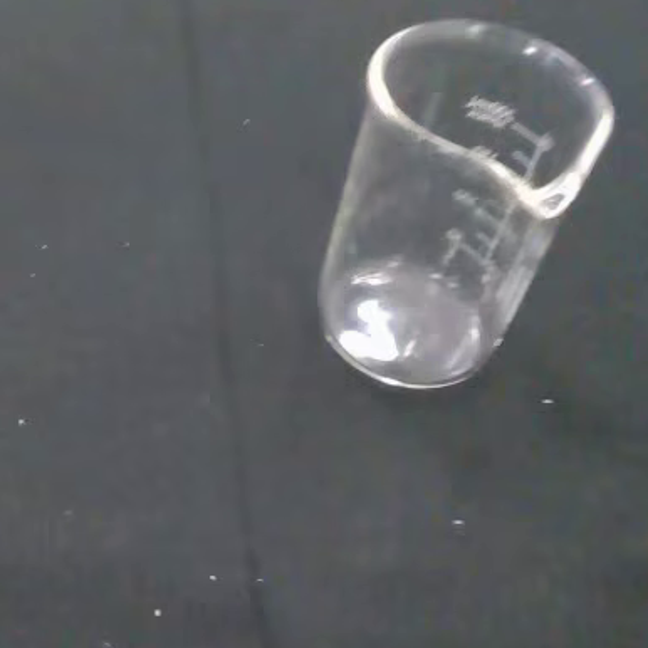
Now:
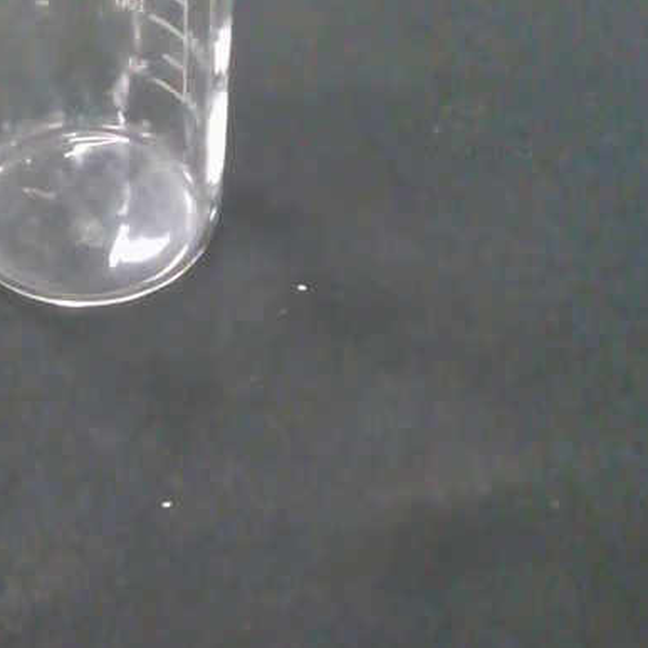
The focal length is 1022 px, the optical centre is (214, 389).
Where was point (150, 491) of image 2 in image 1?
[447, 512]
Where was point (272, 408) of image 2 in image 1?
[526, 475]
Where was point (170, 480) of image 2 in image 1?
[461, 508]
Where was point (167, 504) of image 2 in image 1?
[458, 522]
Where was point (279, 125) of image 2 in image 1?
[530, 290]
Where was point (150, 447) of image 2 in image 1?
[447, 484]
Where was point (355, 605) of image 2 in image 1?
[580, 607]
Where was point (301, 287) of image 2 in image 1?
[547, 401]
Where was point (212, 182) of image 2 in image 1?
[502, 321]
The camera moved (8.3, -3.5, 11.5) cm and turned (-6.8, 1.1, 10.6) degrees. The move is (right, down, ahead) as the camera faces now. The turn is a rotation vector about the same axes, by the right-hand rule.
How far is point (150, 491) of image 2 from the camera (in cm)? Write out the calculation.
In image 1: (447, 512)
Lens distortion: small
With the camera's turn undone = (447, 512) rotated by (6.8, -1.1, -10.6) degrees = (433, 348)
Parallax in x = 433 - 150 = 283 px
Pixels from centre = 433 - 214 = 219 px
Depth = (focal length · move right - pixels from centre · move ahead) / parallax = (1022 · 8.3 - 219 · 11.5) / 283 = (8482.6 - 2518.5) / 283 = 5964.1 / 283 = 21.1 cm
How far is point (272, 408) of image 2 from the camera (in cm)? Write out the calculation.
In image 1: (526, 475)
Lens distortion: small
With the camera's turn undone = (526, 475) rotated by (6.8, -1.1, -10.6) degrees = (504, 297)
Parallax in x = 504 - 272 = 232 px
Pixels from centre = 504 - 214 = 290 px
Depth = (focal length · move right - pixels from centre · move ahead) / parallax = (1022 · 8.3 - 290 · 11.5) / 232 = (8482.6 - 3335) / 232 = 5147.6 / 232 = 22.2 cm
